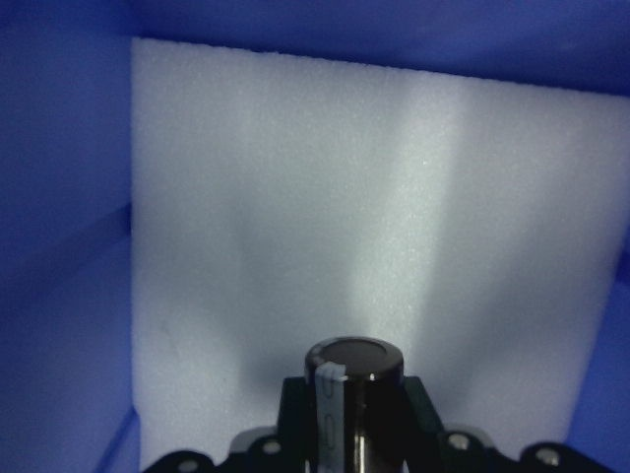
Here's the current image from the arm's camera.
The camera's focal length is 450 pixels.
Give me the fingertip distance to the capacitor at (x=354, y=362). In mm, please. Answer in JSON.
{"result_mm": 33}
